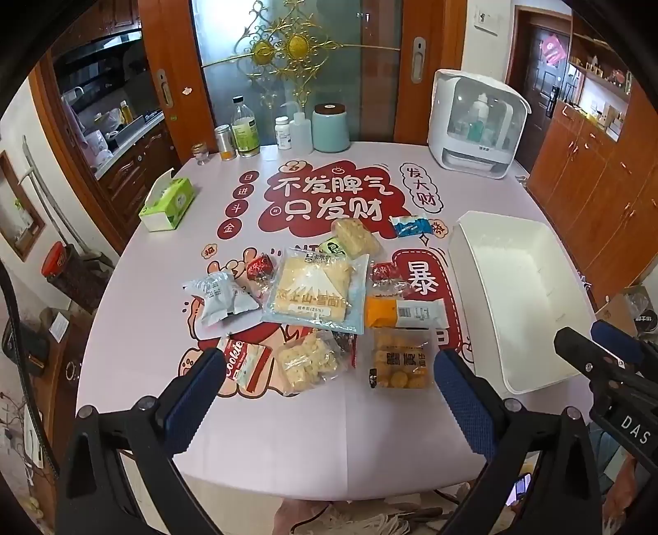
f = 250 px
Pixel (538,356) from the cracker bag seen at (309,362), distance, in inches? around 15.3 in
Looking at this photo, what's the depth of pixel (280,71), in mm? around 544 mm
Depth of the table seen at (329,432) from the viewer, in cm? around 27.9 cm
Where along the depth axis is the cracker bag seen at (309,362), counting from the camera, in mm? around 302 mm
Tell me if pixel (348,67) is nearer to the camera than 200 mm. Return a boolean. false
